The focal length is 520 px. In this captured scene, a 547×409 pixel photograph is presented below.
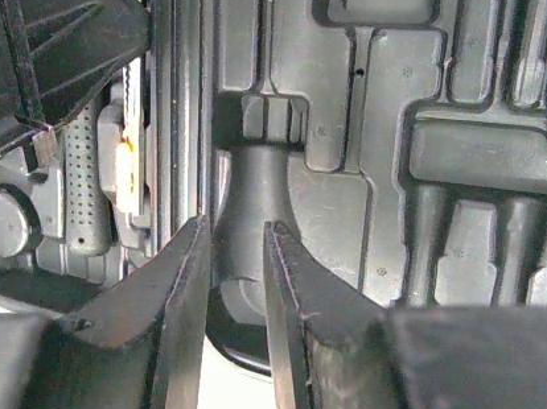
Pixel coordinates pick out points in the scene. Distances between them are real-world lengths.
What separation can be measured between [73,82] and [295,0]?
0.08 metres

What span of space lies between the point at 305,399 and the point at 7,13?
103 millimetres

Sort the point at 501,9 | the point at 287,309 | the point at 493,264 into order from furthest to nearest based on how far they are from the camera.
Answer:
the point at 493,264 → the point at 501,9 → the point at 287,309

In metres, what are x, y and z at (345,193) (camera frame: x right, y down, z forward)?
(0.027, -0.005, 0.198)

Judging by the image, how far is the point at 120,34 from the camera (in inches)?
6.80

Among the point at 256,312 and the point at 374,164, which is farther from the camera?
the point at 256,312

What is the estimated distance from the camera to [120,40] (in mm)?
174

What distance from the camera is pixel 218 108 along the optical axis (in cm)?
19.7

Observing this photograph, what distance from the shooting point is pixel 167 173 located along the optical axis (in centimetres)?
20.5

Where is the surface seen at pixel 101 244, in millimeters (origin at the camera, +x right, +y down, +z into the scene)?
(-81, 19, 240)

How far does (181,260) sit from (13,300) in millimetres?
182

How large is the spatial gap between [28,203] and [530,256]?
224mm

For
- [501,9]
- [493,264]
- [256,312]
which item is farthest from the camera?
[256,312]

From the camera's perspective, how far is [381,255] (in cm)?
19.4

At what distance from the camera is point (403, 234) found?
0.19 meters

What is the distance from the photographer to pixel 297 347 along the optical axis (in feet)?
0.24

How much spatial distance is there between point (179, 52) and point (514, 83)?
116 mm

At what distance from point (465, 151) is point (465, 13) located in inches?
1.94

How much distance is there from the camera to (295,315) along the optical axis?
81 millimetres

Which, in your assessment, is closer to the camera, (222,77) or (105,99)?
(222,77)

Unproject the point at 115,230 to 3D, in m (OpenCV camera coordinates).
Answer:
(-0.076, 0.012, 0.246)

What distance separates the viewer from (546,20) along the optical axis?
0.517 ft

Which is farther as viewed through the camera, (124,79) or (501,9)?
(124,79)
